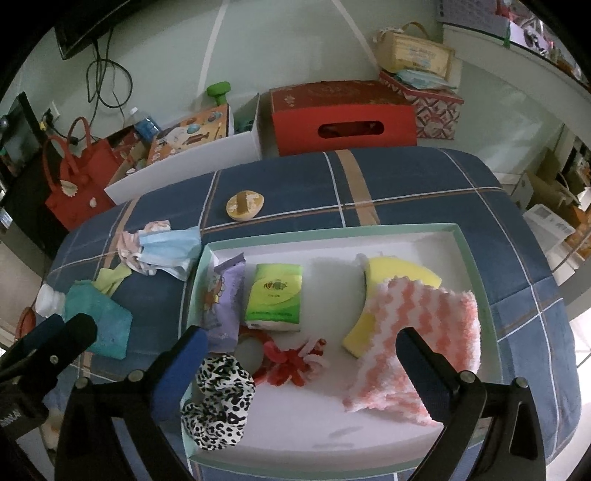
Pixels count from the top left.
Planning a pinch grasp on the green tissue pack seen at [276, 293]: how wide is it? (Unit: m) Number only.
0.046

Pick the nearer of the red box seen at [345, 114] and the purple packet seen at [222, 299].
purple packet

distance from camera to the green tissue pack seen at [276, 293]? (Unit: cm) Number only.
20.1

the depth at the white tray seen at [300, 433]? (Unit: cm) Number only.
16.2

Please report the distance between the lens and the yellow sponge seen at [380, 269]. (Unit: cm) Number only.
20.0

